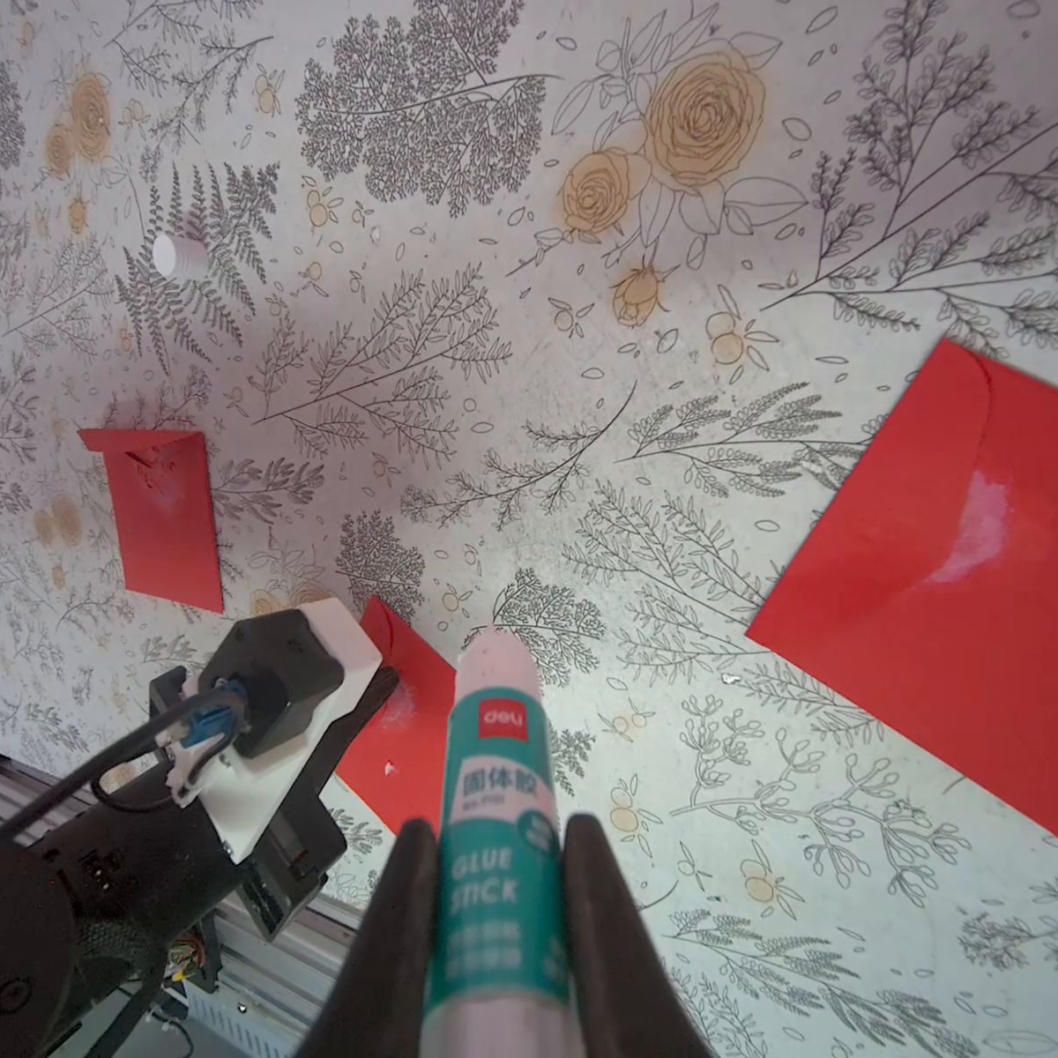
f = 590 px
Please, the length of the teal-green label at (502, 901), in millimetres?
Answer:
close to 42 millimetres
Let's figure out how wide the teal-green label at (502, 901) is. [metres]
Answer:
About 0.016 metres.
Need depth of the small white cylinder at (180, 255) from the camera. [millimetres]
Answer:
324 millimetres.
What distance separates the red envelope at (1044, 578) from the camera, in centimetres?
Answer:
About 18.2 centimetres from the camera.
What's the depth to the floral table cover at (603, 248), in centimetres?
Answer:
I'd estimate 23.0 centimetres.
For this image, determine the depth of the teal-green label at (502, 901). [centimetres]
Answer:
7.5 centimetres.
